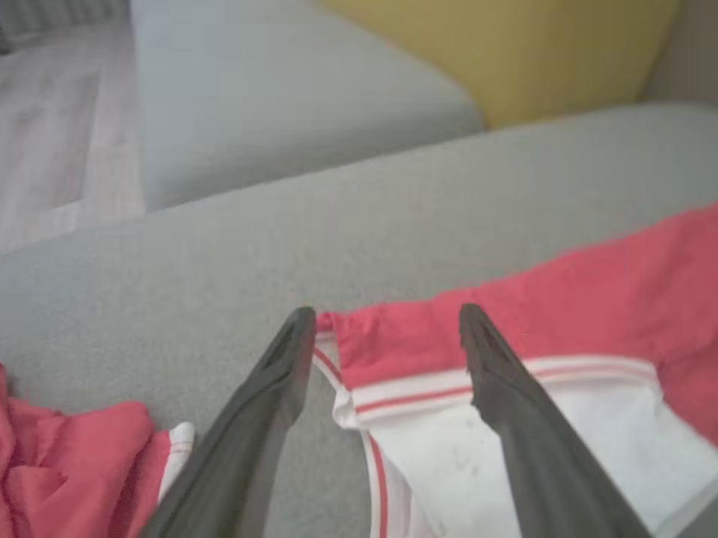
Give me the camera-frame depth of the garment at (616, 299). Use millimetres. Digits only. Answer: 213
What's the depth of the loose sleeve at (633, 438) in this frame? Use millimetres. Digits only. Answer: 155
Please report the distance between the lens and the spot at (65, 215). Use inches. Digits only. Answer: 39.6
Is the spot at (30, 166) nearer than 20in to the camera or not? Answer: No
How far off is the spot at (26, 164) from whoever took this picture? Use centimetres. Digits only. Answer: 122.1
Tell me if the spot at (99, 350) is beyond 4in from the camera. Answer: Yes
